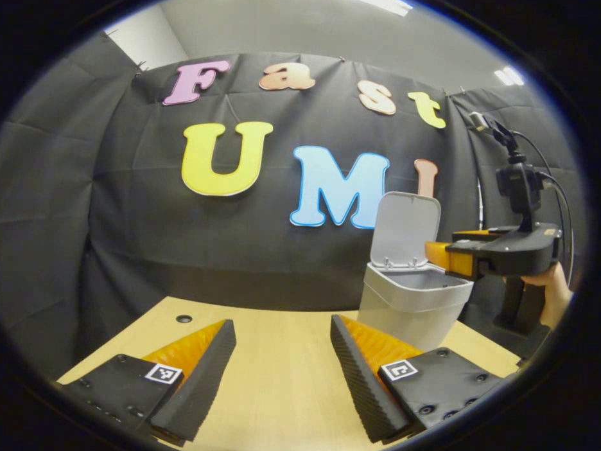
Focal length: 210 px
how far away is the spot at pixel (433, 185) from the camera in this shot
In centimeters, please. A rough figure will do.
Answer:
90
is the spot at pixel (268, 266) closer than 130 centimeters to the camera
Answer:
Yes
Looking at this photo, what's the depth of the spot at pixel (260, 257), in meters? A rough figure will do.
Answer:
0.76
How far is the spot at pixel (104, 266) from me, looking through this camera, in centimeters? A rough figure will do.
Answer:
61
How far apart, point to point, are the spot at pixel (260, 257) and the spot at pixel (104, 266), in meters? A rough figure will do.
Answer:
0.78
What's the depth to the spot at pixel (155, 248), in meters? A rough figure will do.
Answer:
0.67
